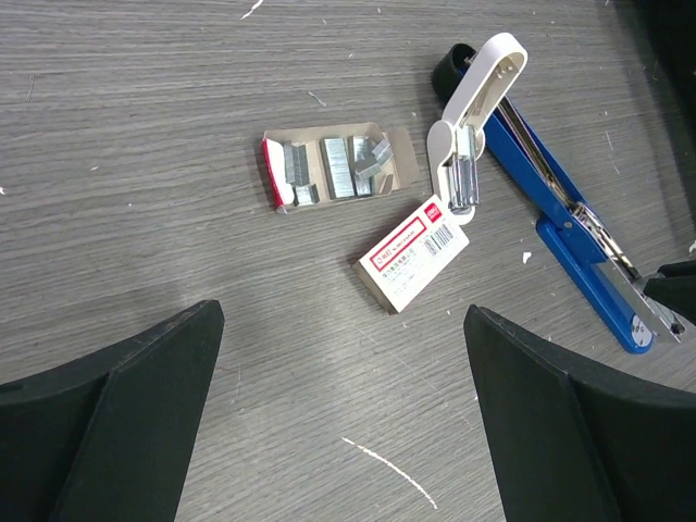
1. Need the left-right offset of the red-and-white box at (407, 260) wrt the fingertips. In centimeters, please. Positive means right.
4
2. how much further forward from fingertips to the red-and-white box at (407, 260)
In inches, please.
3
